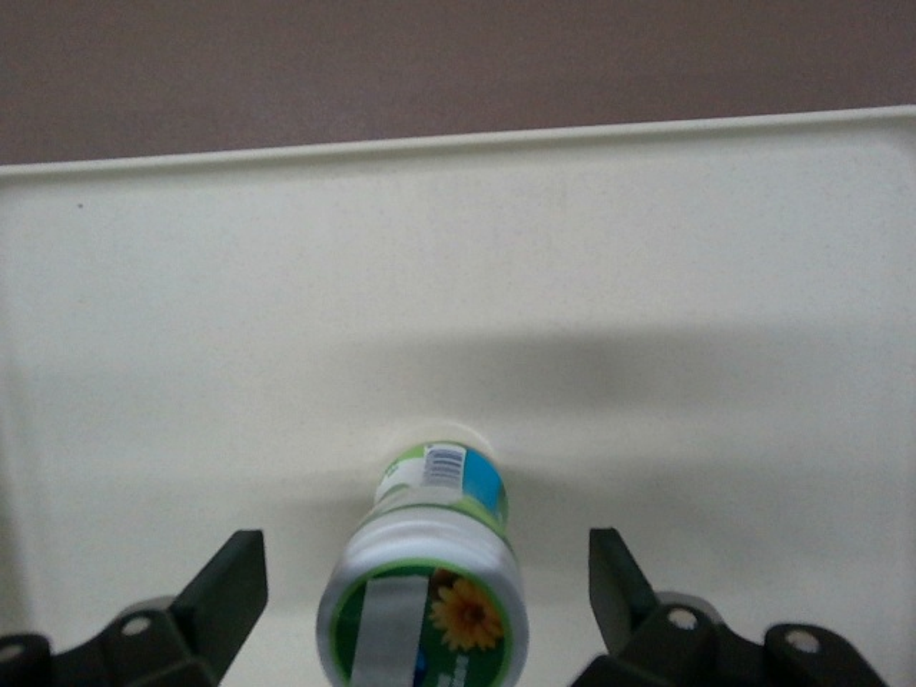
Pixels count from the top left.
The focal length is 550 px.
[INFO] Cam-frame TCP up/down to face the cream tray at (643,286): Up
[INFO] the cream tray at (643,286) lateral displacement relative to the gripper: Right 7.6 cm
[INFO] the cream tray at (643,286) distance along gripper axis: 6.1 cm
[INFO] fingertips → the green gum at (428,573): 2.0 cm
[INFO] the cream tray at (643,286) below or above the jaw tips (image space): Above
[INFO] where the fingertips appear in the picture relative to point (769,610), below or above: Above
